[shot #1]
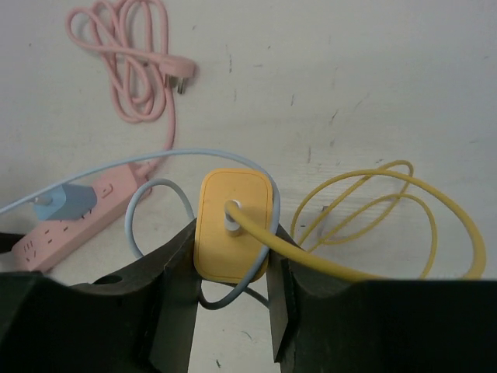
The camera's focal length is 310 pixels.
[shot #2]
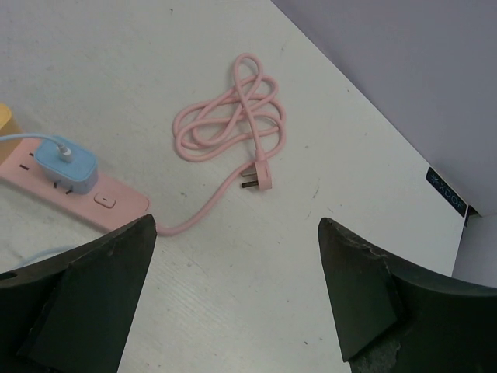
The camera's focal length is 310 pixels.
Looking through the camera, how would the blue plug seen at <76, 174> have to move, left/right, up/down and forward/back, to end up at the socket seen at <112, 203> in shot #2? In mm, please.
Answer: right: 10 mm, down: 25 mm, forward: 43 mm
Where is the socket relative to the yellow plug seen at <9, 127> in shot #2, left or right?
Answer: right
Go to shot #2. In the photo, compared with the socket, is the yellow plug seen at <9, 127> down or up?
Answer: up
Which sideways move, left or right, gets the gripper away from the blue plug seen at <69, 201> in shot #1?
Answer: right
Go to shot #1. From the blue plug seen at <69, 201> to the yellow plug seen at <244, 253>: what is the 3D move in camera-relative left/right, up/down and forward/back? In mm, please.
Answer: right: 183 mm, down: 12 mm, back: 203 mm
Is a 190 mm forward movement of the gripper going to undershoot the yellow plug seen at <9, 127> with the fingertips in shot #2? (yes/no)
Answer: no
